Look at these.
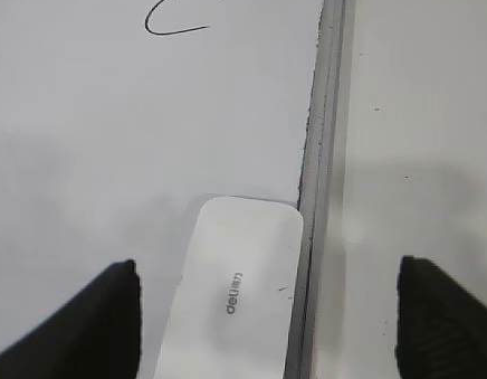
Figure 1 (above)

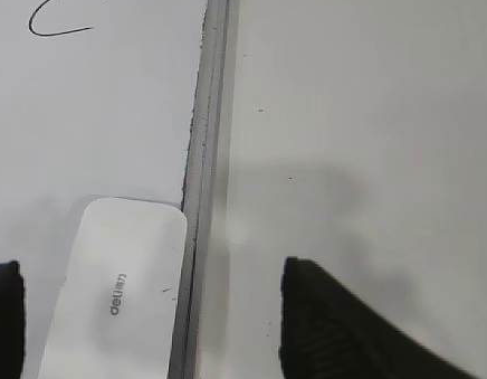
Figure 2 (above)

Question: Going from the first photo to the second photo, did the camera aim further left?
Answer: no

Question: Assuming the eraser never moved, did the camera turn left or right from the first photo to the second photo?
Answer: right

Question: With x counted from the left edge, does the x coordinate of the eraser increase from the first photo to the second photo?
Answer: no

